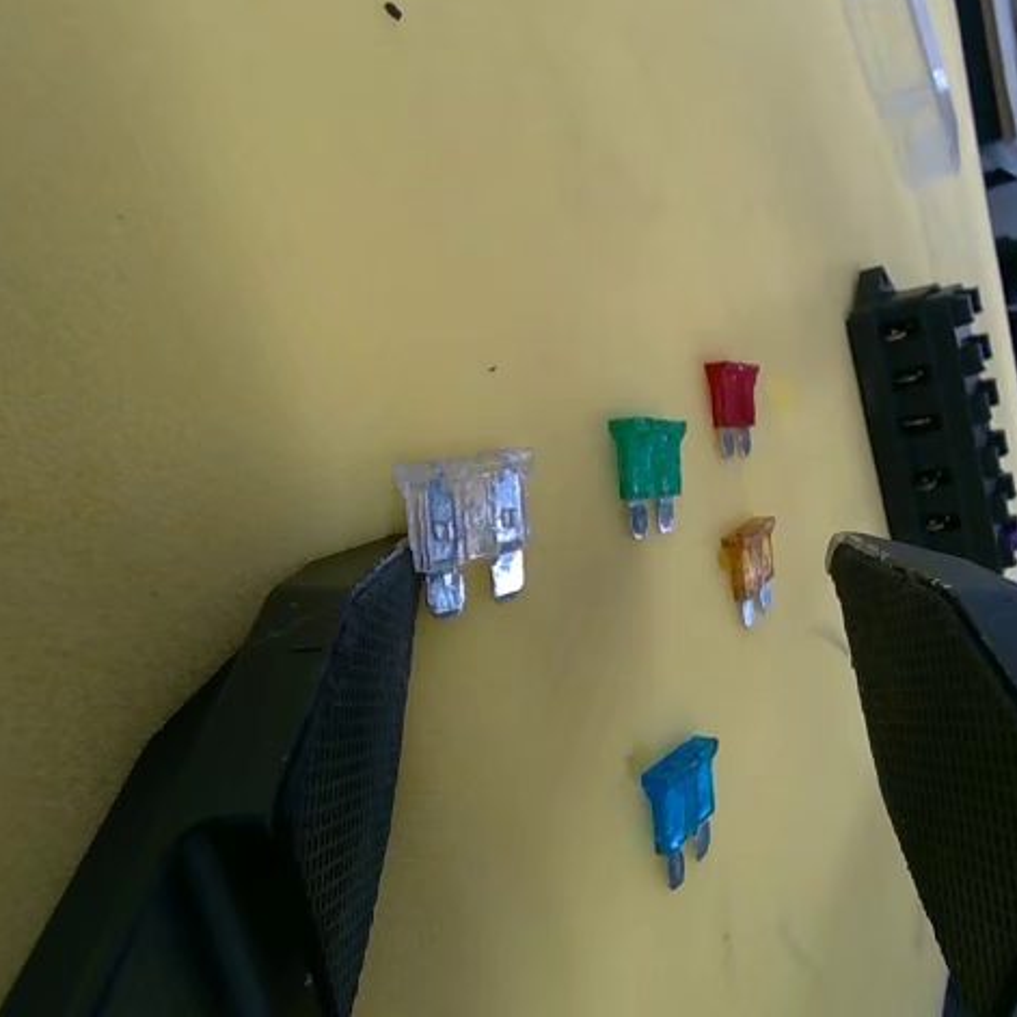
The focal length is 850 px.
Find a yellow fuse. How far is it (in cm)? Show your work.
Pixel: (750, 543)
Endpoints: (745, 624), (748, 521)
Apparent span = sqrt((748 - 745)^2 + (624 - 521)^2) = 103 px
Real span: about 2.1 cm
Depth = focal length * real span / apparent span = 850 * 2.1 / 103 = 17.3 cm
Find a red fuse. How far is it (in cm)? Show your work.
Pixel: (730, 378)
Endpoints: (733, 363), (733, 454)
Apparent span = 454 - 363 = 91 px
Real span: about 1.8 cm
Depth = focal length * real span / apparent span = 850 * 1.8 / 91 = 16.8 cm
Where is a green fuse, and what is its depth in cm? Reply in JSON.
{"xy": [648, 443], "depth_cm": 13.6}
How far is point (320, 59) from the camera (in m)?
0.09
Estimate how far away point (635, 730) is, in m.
0.13
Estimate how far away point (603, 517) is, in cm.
12.8
